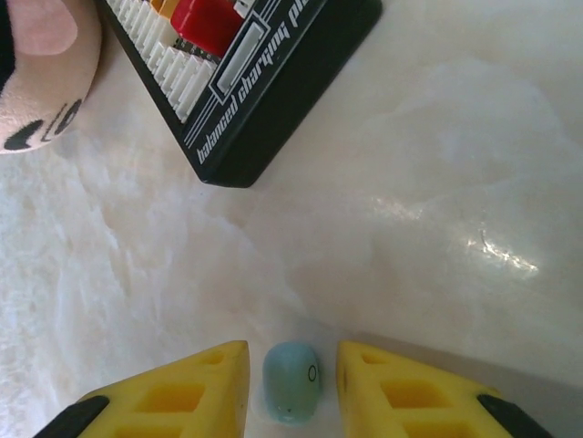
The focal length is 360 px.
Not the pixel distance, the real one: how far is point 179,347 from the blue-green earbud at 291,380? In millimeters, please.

approx 67 millimeters

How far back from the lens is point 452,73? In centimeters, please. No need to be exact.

Its depth is about 8 centimeters.

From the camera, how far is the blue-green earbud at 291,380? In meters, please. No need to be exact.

It's about 0.09 meters away.

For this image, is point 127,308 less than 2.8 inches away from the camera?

no

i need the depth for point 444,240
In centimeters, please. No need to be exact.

It's 8 centimeters away.

